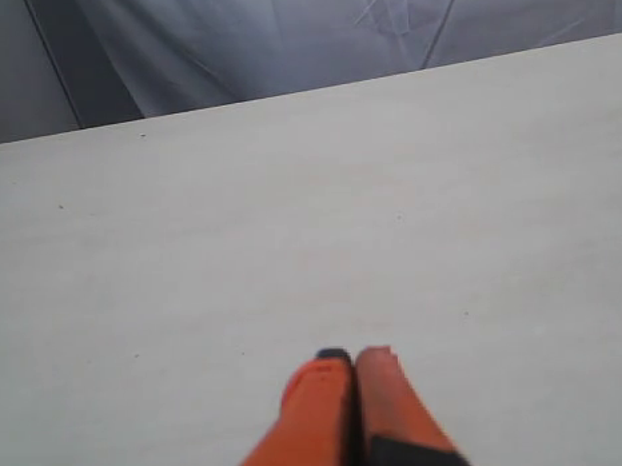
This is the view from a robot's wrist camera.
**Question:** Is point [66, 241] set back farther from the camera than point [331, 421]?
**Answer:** yes

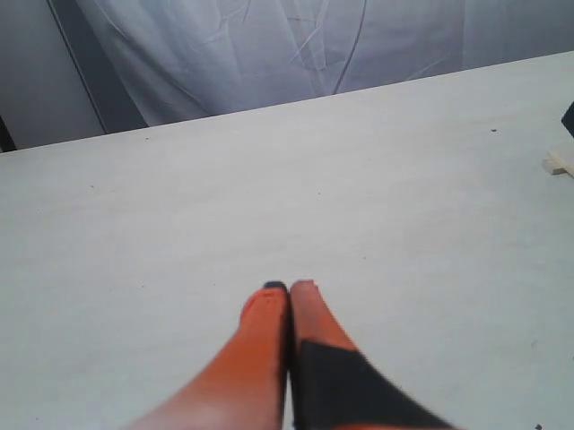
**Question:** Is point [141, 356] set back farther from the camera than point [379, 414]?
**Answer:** yes

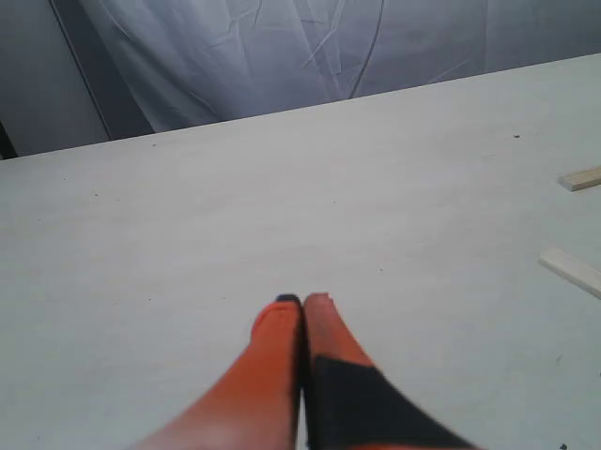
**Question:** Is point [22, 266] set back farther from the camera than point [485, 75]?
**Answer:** no

